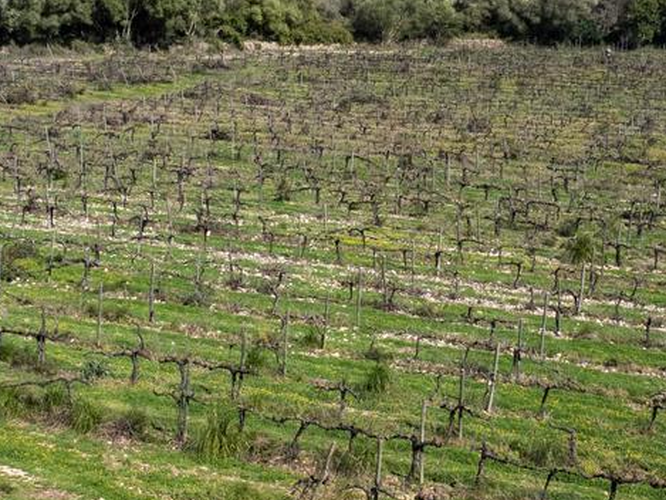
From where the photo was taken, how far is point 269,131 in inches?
1926

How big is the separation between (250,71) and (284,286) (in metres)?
48.1

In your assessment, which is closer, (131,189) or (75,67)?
(131,189)

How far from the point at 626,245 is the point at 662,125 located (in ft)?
77.3

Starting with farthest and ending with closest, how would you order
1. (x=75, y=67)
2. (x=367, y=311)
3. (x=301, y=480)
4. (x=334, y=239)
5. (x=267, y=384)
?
(x=75, y=67), (x=334, y=239), (x=367, y=311), (x=267, y=384), (x=301, y=480)

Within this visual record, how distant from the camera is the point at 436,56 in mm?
77518

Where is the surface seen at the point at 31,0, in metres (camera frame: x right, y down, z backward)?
(-24.03, -20.01, -77.58)

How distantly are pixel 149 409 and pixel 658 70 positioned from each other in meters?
58.4

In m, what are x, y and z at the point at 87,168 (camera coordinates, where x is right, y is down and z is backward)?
(-9.88, -3.35, -39.52)

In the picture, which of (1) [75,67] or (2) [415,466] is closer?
(2) [415,466]

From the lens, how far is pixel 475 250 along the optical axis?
97.9ft

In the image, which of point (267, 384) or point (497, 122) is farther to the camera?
point (497, 122)

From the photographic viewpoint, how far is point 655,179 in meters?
39.7

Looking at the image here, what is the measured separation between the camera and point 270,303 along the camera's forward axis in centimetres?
2401

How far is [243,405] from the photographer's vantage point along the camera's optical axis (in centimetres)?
1691

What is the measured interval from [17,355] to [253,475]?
6691mm

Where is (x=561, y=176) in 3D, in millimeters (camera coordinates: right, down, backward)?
(9754, -3124, -40545)

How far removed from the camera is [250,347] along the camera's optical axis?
2074cm

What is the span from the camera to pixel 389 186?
38.5 metres

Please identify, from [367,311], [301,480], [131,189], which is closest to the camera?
[301,480]

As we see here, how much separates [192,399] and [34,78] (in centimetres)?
4895

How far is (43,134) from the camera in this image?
46.6 metres

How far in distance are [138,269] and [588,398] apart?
42.2 feet
